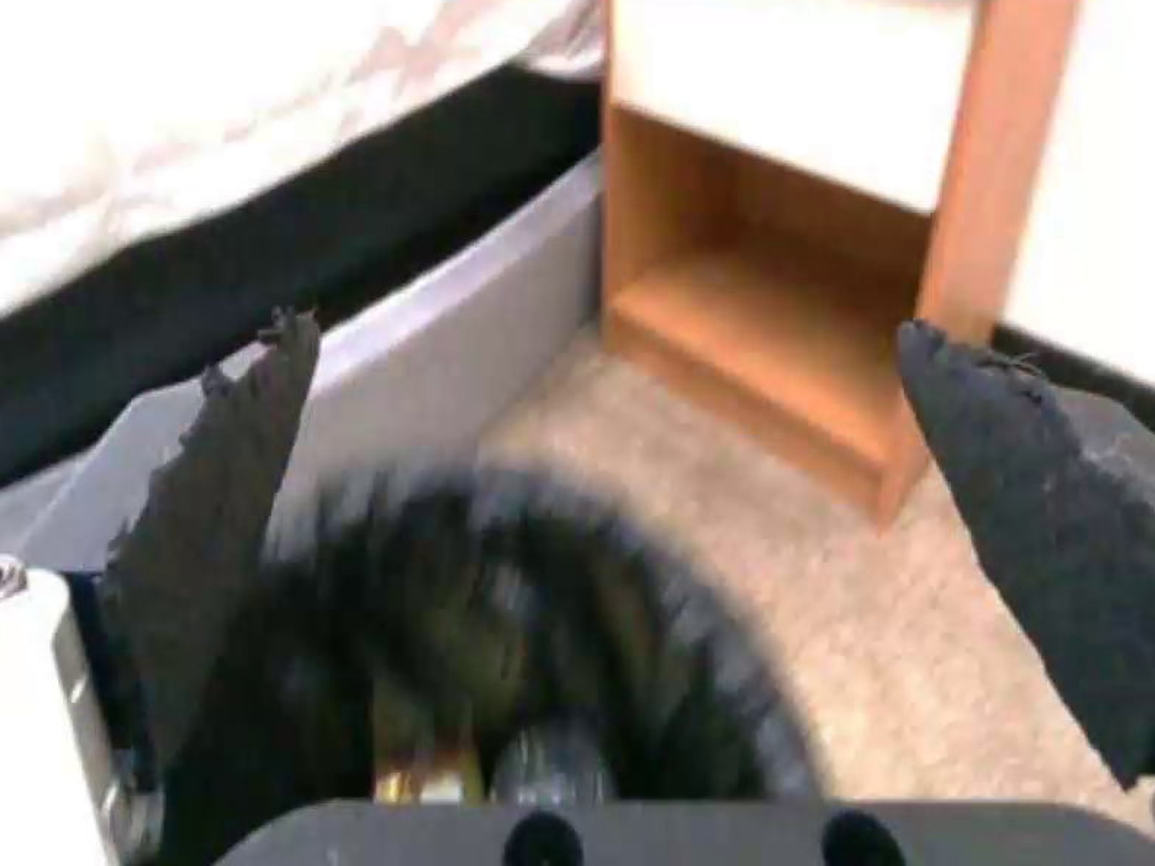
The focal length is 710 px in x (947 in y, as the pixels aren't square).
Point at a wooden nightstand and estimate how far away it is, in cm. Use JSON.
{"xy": [830, 88], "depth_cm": 62.8}
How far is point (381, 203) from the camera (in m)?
0.69
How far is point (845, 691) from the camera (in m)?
0.61
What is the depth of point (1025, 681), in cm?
61.6
